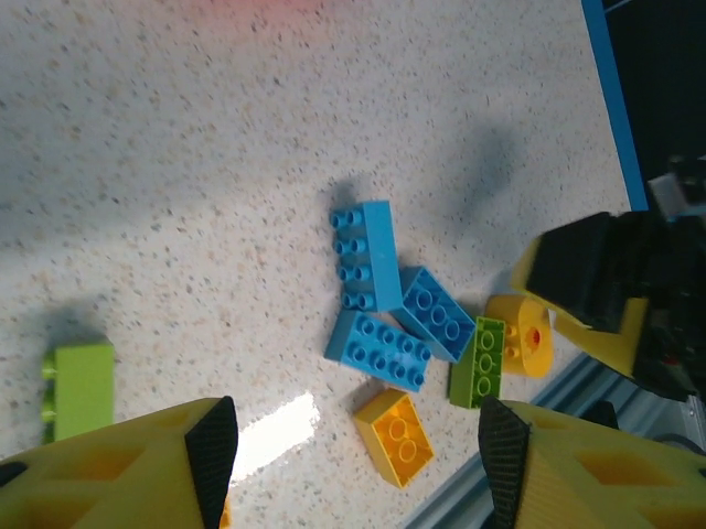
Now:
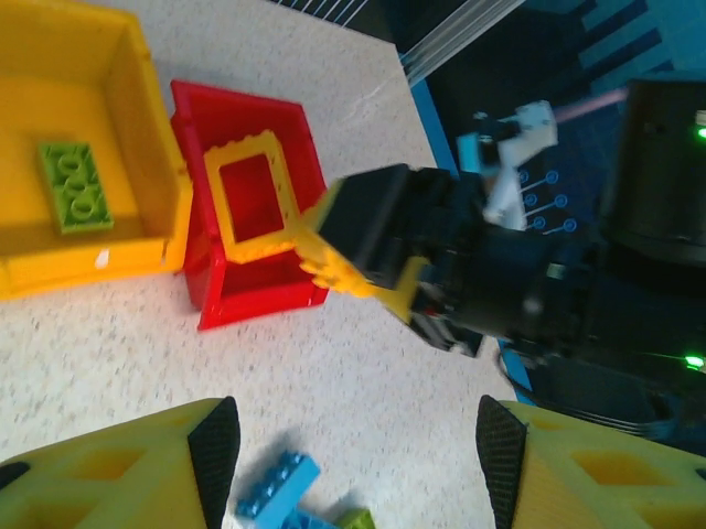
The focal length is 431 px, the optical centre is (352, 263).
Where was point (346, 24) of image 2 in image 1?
out of view
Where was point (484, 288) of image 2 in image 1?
moved
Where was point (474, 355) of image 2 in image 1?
moved
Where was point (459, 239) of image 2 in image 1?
moved
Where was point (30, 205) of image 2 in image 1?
out of view
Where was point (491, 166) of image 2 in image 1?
moved
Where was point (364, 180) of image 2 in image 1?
moved
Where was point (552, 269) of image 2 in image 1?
moved
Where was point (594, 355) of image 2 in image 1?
moved
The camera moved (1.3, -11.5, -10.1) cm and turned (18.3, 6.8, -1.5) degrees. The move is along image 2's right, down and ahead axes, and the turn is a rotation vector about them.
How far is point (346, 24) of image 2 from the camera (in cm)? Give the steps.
Match in image 1: out of view, so can't triangulate
Estimated depth ≈ 60.8 cm
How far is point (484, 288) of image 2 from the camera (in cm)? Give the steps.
Match in image 1: it moved, so can't triangulate
Estimated depth ≈ 19.9 cm
